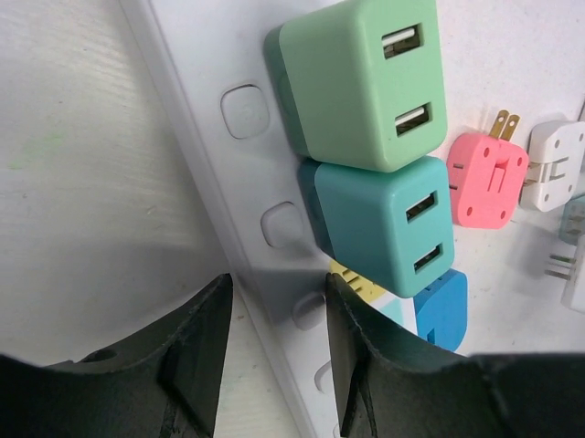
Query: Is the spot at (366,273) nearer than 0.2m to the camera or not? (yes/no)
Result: Yes
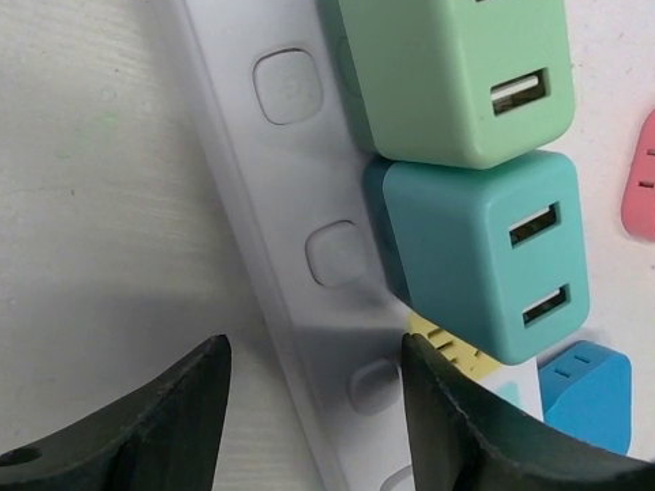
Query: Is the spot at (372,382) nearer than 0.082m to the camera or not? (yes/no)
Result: No
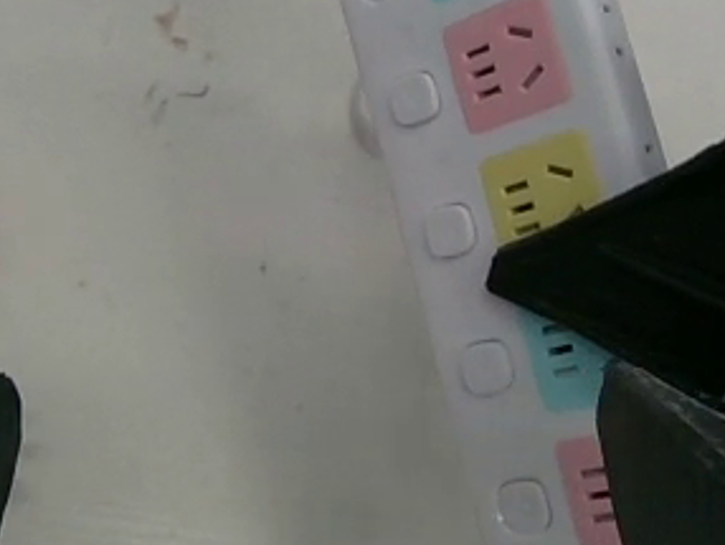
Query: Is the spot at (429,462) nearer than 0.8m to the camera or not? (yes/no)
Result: Yes
